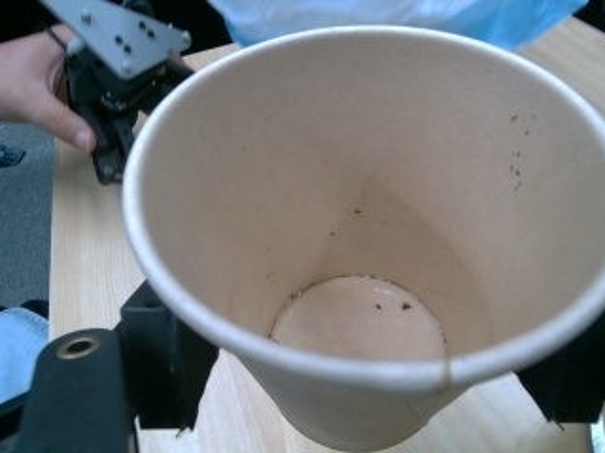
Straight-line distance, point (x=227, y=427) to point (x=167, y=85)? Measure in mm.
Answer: It comes to 250 millimeters.
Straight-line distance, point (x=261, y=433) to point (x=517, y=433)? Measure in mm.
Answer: It comes to 138 millimeters.
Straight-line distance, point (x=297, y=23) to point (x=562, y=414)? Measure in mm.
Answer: It comes to 195 millimeters.
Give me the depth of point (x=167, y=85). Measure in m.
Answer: It's about 0.325 meters away.
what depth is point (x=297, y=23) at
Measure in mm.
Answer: About 204 millimeters.
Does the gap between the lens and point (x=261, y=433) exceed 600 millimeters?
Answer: No.
